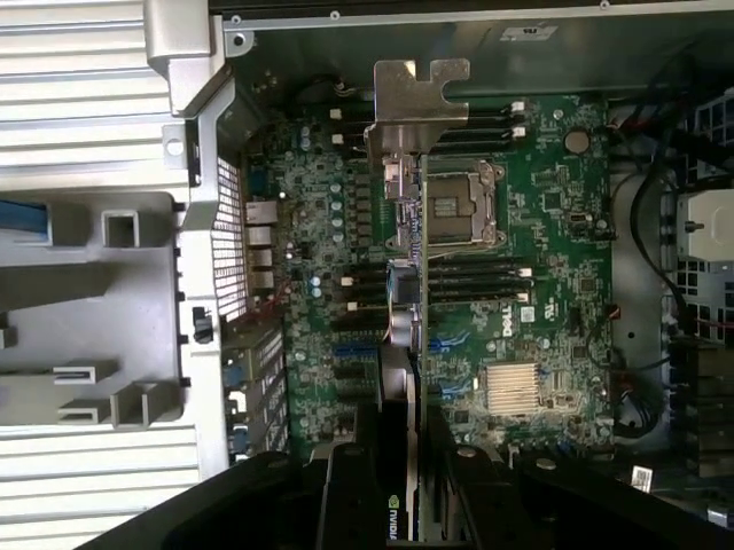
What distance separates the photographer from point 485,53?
0.296m

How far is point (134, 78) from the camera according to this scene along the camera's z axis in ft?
1.281

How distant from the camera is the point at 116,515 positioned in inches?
16.53

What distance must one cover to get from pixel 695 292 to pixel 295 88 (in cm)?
36.4

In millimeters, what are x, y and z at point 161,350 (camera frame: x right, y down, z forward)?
(-185, 63, 404)

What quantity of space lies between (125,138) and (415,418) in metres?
0.375

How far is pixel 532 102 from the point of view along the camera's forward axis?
37.6cm

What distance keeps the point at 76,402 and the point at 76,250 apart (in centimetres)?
13.4

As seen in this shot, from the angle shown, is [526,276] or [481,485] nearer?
[481,485]

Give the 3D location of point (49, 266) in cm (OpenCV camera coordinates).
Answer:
(-23.4, -1.0, 33.0)

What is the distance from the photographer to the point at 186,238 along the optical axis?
0.232 metres

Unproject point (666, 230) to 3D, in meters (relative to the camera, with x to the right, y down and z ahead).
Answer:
(0.261, -0.043, 0.391)

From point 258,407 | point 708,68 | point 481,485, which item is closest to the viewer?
point 481,485

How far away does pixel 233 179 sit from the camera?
13.10 inches

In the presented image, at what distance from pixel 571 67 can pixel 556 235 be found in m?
0.132

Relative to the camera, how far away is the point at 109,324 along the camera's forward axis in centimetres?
40.0

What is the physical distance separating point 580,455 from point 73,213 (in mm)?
486

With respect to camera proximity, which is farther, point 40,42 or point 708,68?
point 40,42

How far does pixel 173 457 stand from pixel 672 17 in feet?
1.618

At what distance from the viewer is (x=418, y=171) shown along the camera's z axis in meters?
0.169

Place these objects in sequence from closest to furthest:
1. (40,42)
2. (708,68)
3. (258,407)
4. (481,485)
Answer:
(481,485) → (258,407) → (708,68) → (40,42)

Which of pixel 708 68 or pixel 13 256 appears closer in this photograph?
pixel 708 68

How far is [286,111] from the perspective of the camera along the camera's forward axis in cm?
37.4
